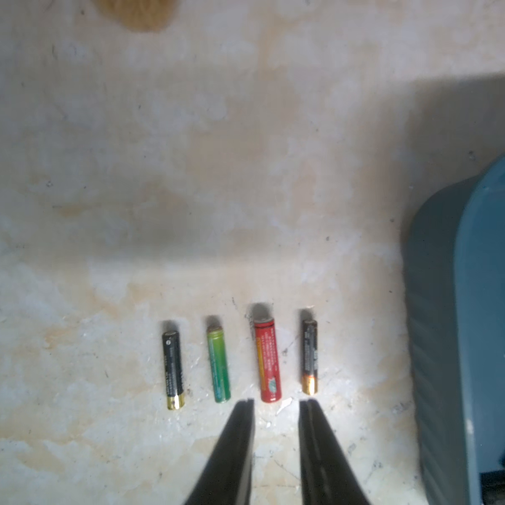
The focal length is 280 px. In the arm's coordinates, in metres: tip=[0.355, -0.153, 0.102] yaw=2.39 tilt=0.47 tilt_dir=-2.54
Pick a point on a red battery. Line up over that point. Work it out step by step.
Red battery: pixel (264, 327)
Where the gripper would land: (271, 341)
Offset right in the picture ~ -0.003 m
Offset up in the picture ~ 0.008 m
Picture right, in the arm's axes = (cos(yaw), sin(yaw)) = (cos(2.39), sin(2.39)) = (-0.731, 0.683)
Picture up, in the arm's axes = (-sin(yaw), cos(yaw)) = (-0.683, -0.731)
Move = offset right * picture right + offset up * picture up = -0.003 * (-0.731, 0.683) + 0.008 * (-0.683, -0.731) = (-0.003, -0.008) m
New position = tip + move = (0.355, -0.153) + (-0.003, -0.008) = (0.352, -0.161) m
Length of the move = sqrt((-0.003)**2 + (-0.008)**2) = 0.009 m
Lined up to begin with (within 0.02 m)? 0.009 < 0.02, so yes
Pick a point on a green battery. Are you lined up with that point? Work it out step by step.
Green battery: pixel (216, 346)
Where the gripper would land: (271, 341)
Offset right in the picture ~ -0.032 m
Offset up in the picture ~ -0.002 m
Picture right, in the arm's axes = (cos(yaw), sin(yaw)) = (cos(2.39), sin(2.39)) = (-0.731, 0.683)
Picture up, in the arm's axes = (-sin(yaw), cos(yaw)) = (-0.683, -0.731)
Move = offset right * picture right + offset up * picture up = -0.032 * (-0.731, 0.683) + (-0.002) * (-0.683, -0.731) = (0.025, -0.020) m
New position = tip + move = (0.355, -0.153) + (0.025, -0.020) = (0.380, -0.173) m
Length of the move = sqrt(0.025**2 + (-0.020)**2) = 0.032 m
Lined up (within 0.02 m)? 0.032 >= 0.02, so no
